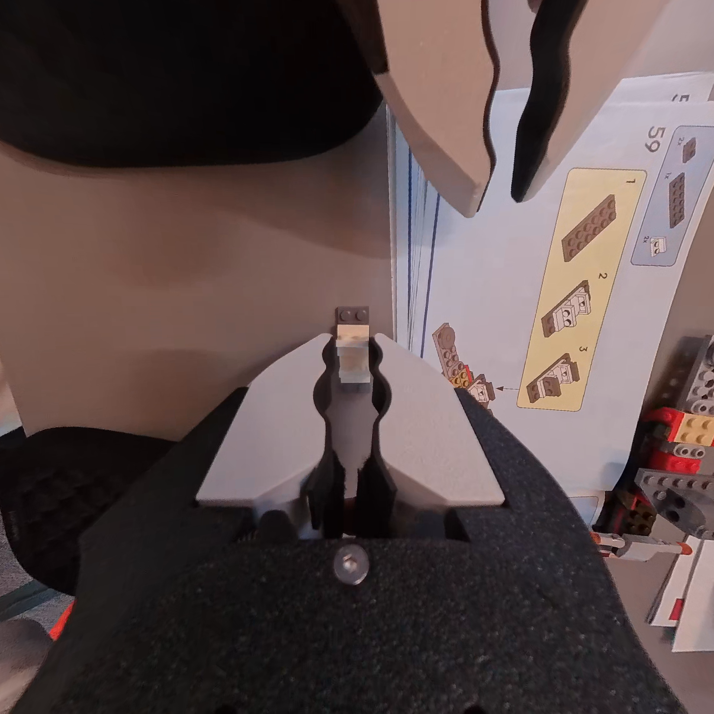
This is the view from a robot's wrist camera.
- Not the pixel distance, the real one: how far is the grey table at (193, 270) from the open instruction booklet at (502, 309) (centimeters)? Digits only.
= 15.7
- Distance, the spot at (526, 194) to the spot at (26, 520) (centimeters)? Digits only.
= 30.5
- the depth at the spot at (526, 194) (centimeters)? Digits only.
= 10.2
